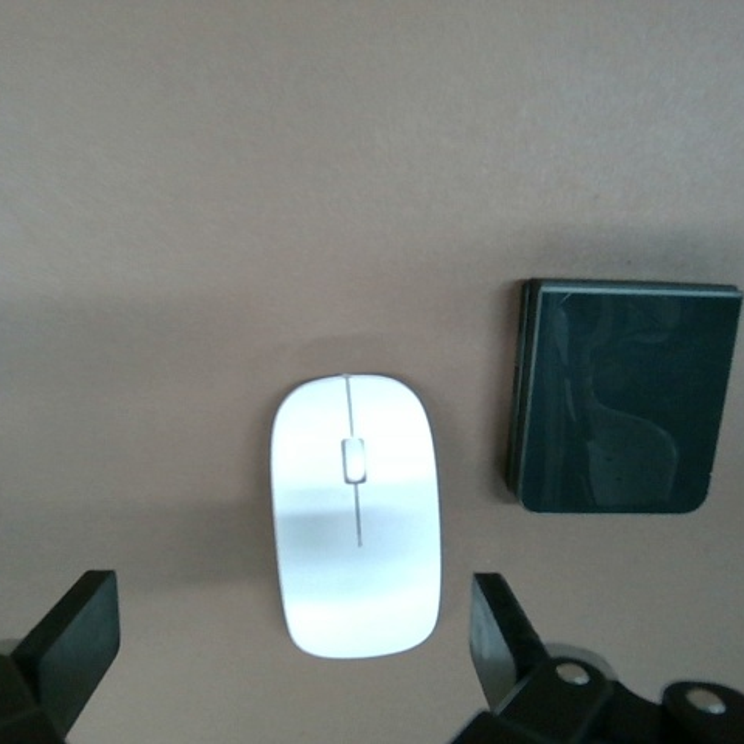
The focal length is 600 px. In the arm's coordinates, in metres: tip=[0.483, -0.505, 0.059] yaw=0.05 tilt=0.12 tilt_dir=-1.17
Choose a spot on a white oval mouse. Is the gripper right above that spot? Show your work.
White oval mouse: pixel (352, 518)
Where the gripper would land: (296, 537)
Error right in the picture ≈ 0.019 m
Error up in the picture ≈ 0.007 m
Picture right, in the arm's axes = (cos(yaw), sin(yaw)) = (cos(0.05), sin(0.05)) = (0.999, 0.050)
Picture up, in the arm's axes = (-sin(yaw), cos(yaw)) = (-0.050, 0.999)
Move = error right × picture right + error up × picture up = 0.019 × (0.999, 0.050) + 0.007 × (-0.050, 0.999) = (0.019, 0.008) m
New position = tip + move = (0.483, -0.505) + (0.019, 0.008) = (0.502, -0.497) m
Length of the move = √(0.019² + 0.008²) = 0.021 m
Lined up (within 0.02 m)? 0.021 ≥ 0.02, so no
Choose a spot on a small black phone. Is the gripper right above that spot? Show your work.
Small black phone: pixel (622, 396)
Where the gripper would land: (296, 537)
Error right in the picture ≈ 0.112 m
Error up in the picture ≈ 0.045 m
Picture right, in the arm's axes = (cos(yaw), sin(yaw)) = (cos(0.05), sin(0.05)) = (0.999, 0.050)
Picture up, in the arm's axes = (-sin(yaw), cos(yaw)) = (-0.050, 0.999)
Move = error right × picture right + error up × picture up = 0.112 × (0.999, 0.050) + 0.045 × (-0.050, 0.999) = (0.110, 0.051) m
New position = tip + move = (0.483, -0.505) + (0.110, 0.051) = (0.593, -0.454) m
Length of the move = √(0.110² + 0.051²) = 0.121 m
Lined up (within 0.02 m)? 0.121 ≥ 0.02, so no
